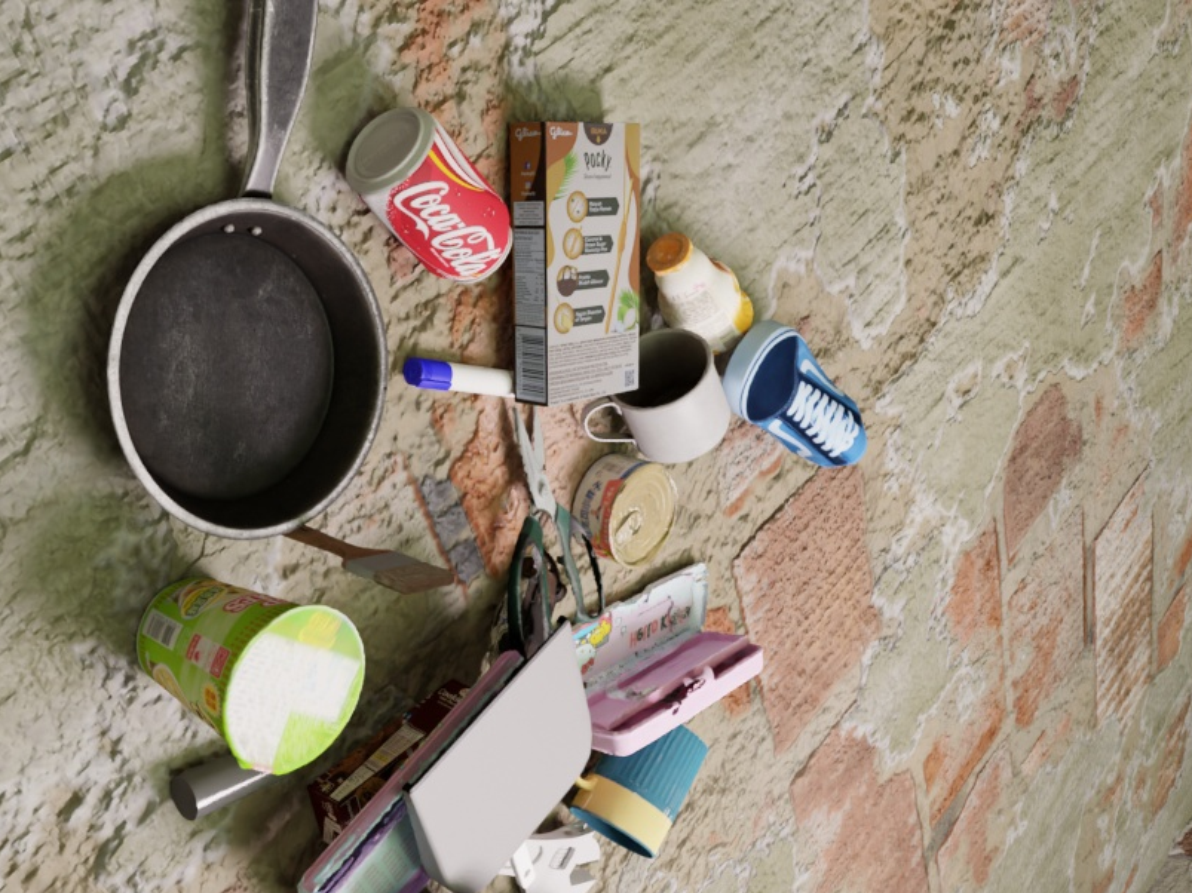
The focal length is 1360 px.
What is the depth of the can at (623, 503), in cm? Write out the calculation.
Endpoints: (625, 454), (625, 565)
Physical span ~ 8.8 cm
Apparent span = 565 - 454 = 111 px
Depth = focal length * physical span / apparent span = 1360 * 8.8 / 111 = 107.8 cm
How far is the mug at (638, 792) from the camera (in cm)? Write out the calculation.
Endpoints: (681, 725), (618, 844)
Physical span ~ 11.5 cm
Apparent span = sqrt((681 - 618)**2 + (844 - 725)**2) = 135 px
Depth = focal length * physical span / apparent span = 1360 * 11.5 / 135 = 115.9 cm
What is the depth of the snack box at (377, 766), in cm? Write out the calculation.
Endpoints: (464, 683), (320, 838)
Physical span ~ 15.2 cm
Apparent span = sqrt((464 - 320)**2 + (838 - 683)**2) = 212 px
Depth = focal length * physical span / apparent span = 1360 * 15.2 / 212 = 97.5 cm
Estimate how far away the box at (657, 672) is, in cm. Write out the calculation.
Endpoints: (592, 749), (761, 648)
Physical span ~ 16.5 cm
Apparent span = sqrt((761 - 592)**2 + (749 - 648)**2) = 197 px
Depth = focal length * physical span / apparent span = 1360 * 16.5 / 197 = 113.9 cm
